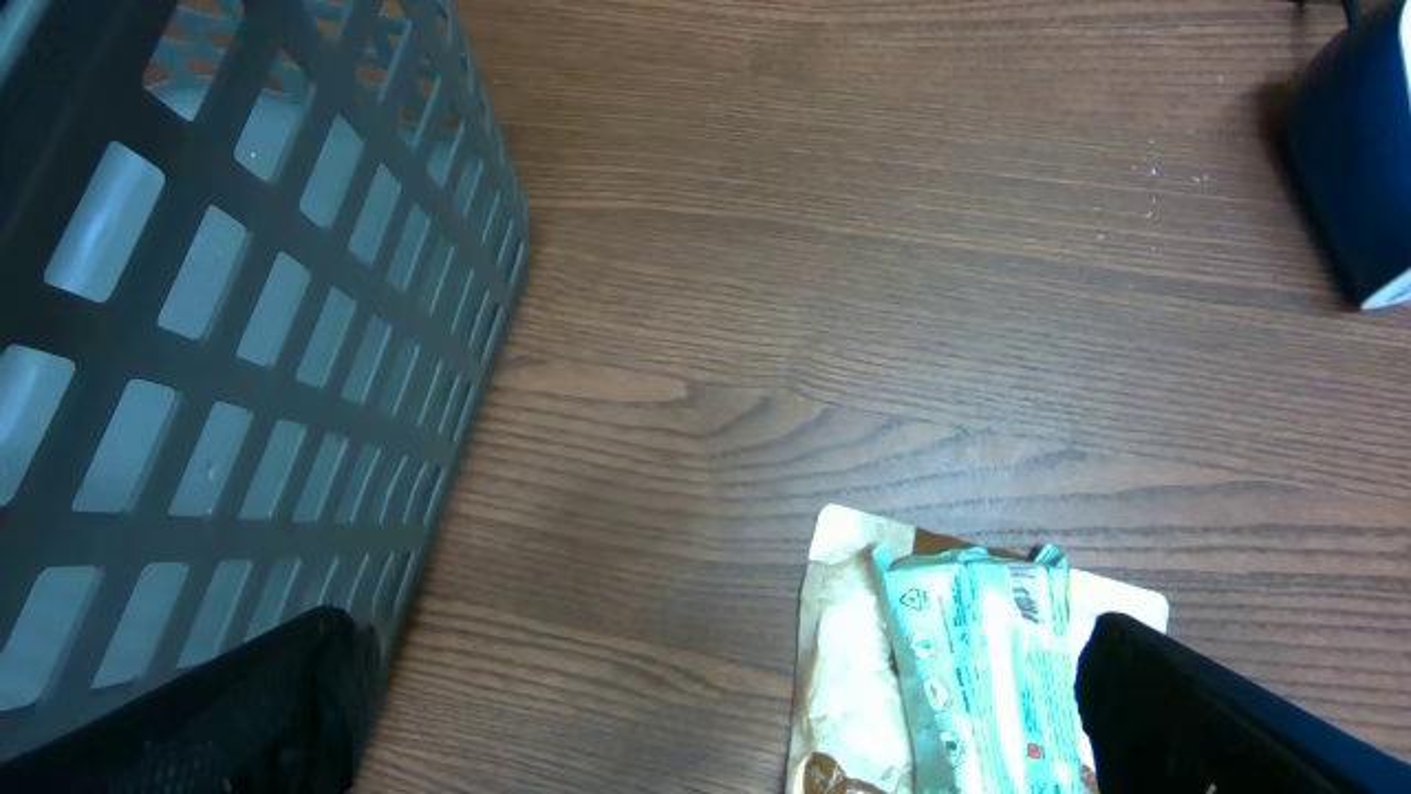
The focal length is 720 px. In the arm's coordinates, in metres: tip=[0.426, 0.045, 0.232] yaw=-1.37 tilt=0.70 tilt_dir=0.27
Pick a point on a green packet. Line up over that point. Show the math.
Green packet: pixel (977, 605)
Going straight down, the gripper lands at: (736, 599)
Offset right in the picture ≈ 0.097 m
Offset up in the picture ≈ 0.000 m
Picture right, in the arm's axes = (cos(yaw), sin(yaw)) = (cos(-1.37), sin(-1.37)) = (0.199, -0.980)
Picture up, in the arm's axes = (-sin(yaw), cos(yaw)) = (0.980, 0.199)
Move = offset right × picture right + offset up × picture up = 0.097 × (0.199, -0.980) + 0.000 × (0.980, 0.199) = (0.019, -0.095) m
Goal = tip + move = (0.426, 0.045) + (0.019, -0.095) = (0.445, -0.050) m
Length of the move = √(0.019² + (-0.095)²) = 0.097 m
Already lined up (within 0.02 m)? 0.097 ≥ 0.02, so no
